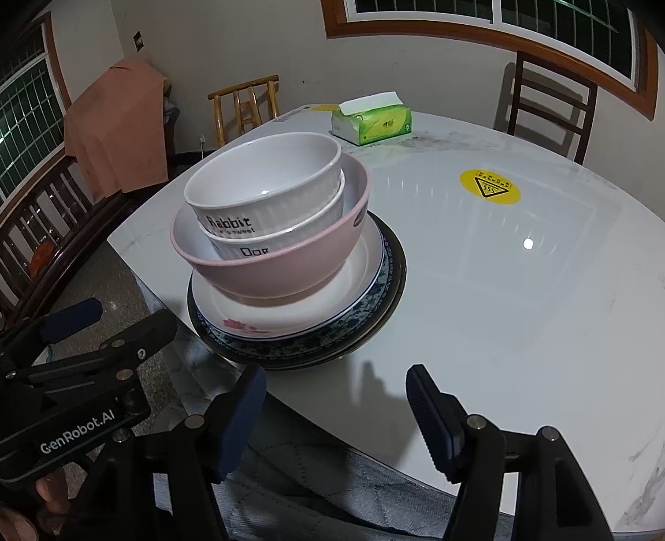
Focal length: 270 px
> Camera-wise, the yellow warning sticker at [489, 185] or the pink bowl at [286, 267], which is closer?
The pink bowl.
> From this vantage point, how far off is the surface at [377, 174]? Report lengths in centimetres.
Roughly 37.9 centimetres.
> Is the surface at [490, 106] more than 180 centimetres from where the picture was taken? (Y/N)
N.
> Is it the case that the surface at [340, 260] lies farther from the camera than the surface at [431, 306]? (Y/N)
N.
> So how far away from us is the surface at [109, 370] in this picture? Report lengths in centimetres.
Roughly 7.4 centimetres.
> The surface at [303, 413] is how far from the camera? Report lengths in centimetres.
Roughly 17.4 centimetres.
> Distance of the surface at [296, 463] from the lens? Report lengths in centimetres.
Roughly 17.2 centimetres.
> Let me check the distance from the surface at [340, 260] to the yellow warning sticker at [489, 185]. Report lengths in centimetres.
Roughly 30.6 centimetres.
